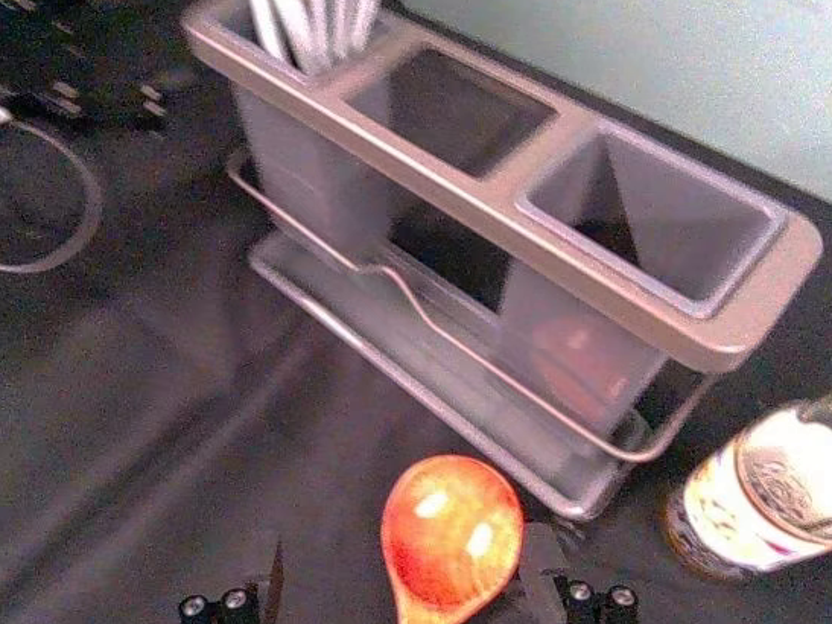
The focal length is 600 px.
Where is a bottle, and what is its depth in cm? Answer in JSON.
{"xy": [762, 507], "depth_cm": 20.8}
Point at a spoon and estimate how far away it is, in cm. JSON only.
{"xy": [450, 518], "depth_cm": 27.5}
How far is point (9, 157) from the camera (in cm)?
42.5
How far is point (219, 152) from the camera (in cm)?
41.5
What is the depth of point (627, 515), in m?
0.285
